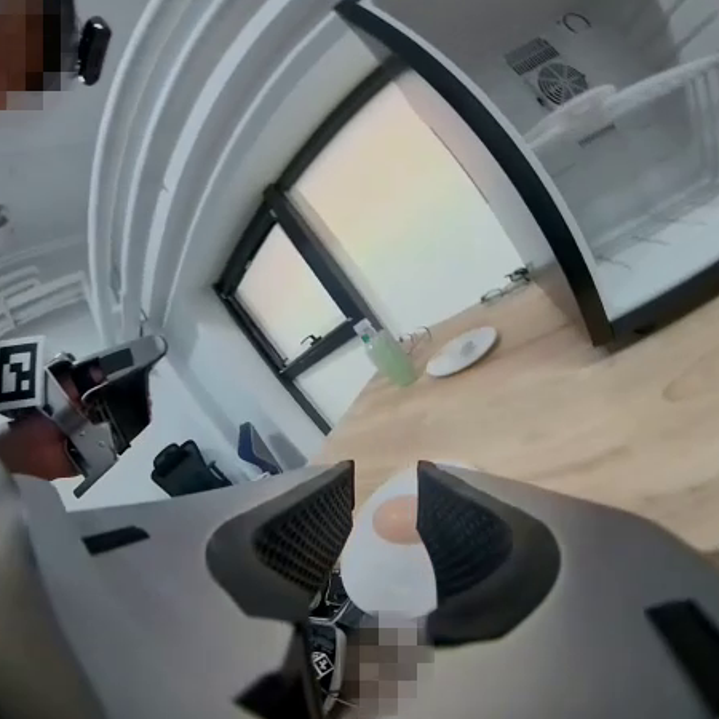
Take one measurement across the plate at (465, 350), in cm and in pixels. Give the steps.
Real span ≈ 15.0 cm
Edges: (430, 374), (496, 329)
Span in the image = sqrt((496 - 430)^2 + (374 - 329)^2) = 80 px
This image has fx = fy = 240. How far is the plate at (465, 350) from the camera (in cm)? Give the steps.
Depth = focal length * real span / span in the image = 240 * 15.0 / 80 = 45.0 cm
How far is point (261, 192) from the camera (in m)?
1.08
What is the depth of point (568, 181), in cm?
27.8
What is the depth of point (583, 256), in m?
0.17
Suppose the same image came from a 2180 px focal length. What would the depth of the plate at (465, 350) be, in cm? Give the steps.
Depth = focal length * real span / span in the image = 2180 * 15.0 / 80 = 408.8 cm
